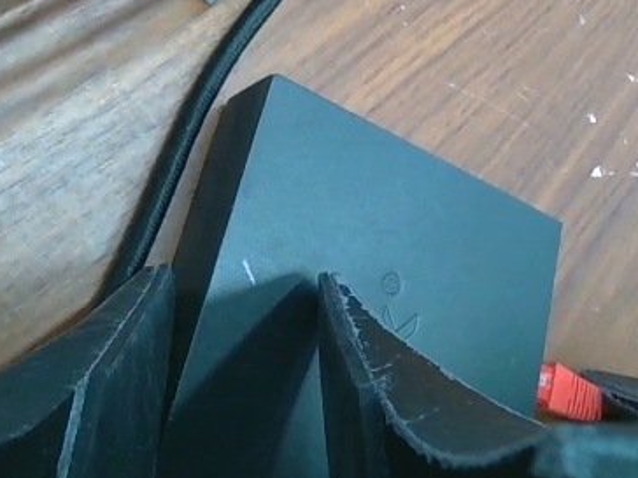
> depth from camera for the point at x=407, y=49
That's 0.207 m.
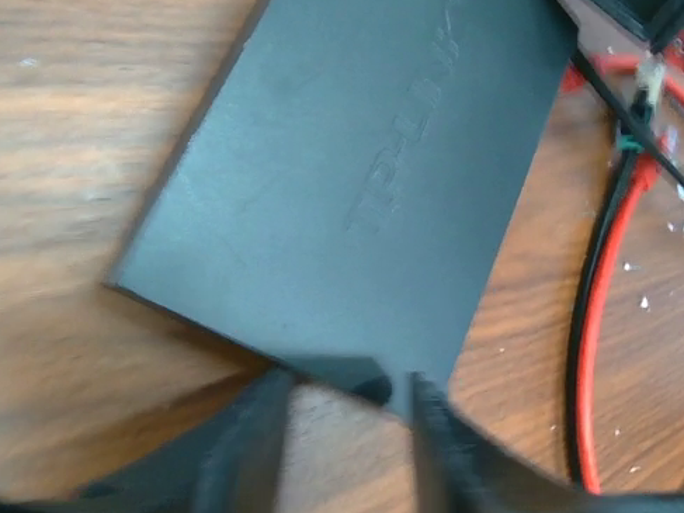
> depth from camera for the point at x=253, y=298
That's 0.134 m.
